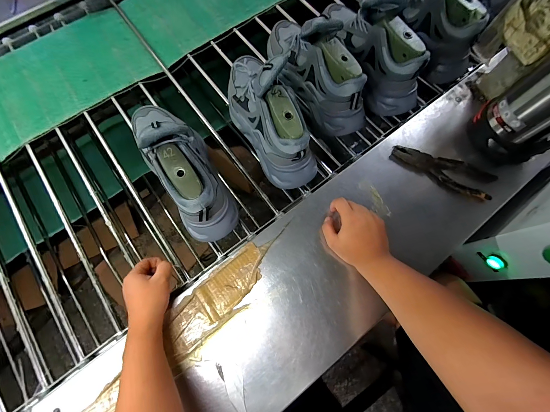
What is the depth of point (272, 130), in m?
0.422
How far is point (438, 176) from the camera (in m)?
0.484
